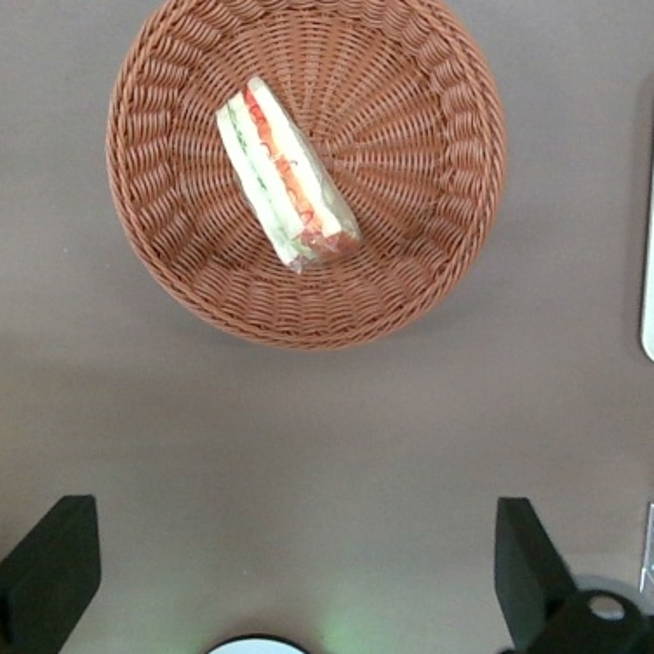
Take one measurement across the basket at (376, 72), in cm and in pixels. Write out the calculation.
Physical span ≈ 28.7 cm
Opposite edges: (108, 147), (503, 147)
Span in pixels = 503 - 108 = 395 px
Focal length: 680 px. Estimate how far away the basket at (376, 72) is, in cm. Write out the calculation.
Distance from the camera = focal length * physical span / span in pixels = 680 * 28.7 / 395 = 49.4 cm
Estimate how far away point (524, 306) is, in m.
0.590
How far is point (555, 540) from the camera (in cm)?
66.5
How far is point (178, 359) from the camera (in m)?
0.601
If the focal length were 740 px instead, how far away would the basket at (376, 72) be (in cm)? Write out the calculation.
Distance from the camera = focal length * physical span / span in pixels = 740 * 28.7 / 395 = 53.8 cm
